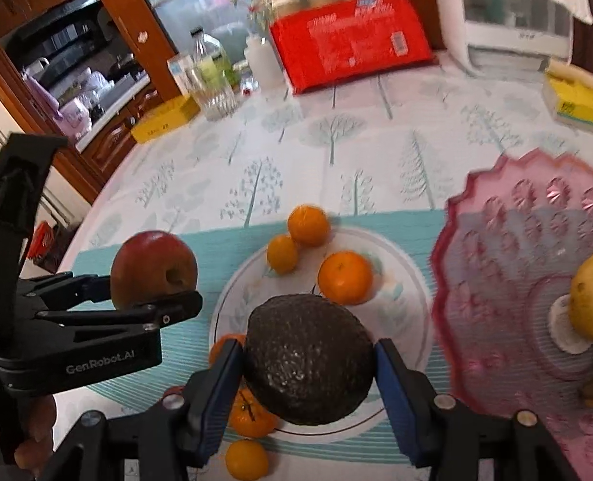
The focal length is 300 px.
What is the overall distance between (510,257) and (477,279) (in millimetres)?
50

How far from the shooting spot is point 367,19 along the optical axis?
0.413 metres

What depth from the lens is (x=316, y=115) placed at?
0.454 metres

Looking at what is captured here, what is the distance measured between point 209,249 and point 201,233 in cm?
3.5

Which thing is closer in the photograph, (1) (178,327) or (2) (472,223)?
(2) (472,223)

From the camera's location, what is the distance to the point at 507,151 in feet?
0.946

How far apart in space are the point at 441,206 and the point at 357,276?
0.421 feet

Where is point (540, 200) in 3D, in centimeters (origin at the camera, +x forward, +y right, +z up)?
(19.5, 21.6, 4.2)

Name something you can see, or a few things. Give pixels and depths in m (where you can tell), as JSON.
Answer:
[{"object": "dark avocado", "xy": [309, 360], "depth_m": 0.091}, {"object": "yellow box", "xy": [164, 118], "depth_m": 0.628}, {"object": "red package", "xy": [350, 44], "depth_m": 0.442}, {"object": "yellow-green box", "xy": [582, 104]}, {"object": "pink scalloped dish", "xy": [500, 244], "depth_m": 0.197}, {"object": "white plate", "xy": [408, 273], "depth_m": 0.244}]

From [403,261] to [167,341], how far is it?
25.3cm

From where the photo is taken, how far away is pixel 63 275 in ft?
0.569

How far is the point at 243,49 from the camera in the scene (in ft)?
1.887

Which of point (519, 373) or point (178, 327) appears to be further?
point (178, 327)

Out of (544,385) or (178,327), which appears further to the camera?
(178,327)

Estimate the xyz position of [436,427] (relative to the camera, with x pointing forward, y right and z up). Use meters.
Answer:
(0.062, 0.038, -0.051)

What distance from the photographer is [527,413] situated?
55mm

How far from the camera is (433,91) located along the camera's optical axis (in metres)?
0.410

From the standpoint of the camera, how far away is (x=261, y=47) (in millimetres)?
527
